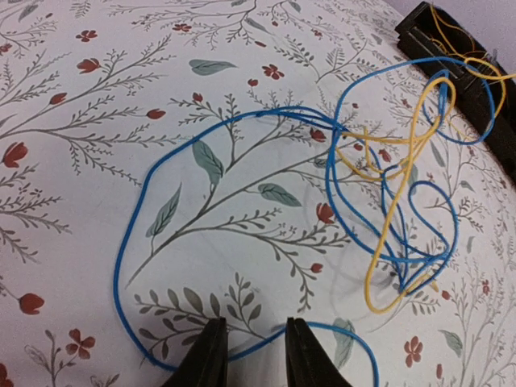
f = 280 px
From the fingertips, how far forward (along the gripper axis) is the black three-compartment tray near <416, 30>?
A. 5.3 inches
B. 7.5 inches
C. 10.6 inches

C. 10.6 inches

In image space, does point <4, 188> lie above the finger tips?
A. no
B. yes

B. yes

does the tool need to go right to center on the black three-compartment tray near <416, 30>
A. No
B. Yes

B. Yes

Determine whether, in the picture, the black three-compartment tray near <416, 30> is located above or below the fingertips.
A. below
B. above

B. above

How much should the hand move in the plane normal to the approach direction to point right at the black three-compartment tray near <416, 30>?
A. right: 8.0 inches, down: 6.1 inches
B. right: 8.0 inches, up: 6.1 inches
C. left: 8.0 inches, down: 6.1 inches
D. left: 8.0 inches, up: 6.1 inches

B. right: 8.0 inches, up: 6.1 inches

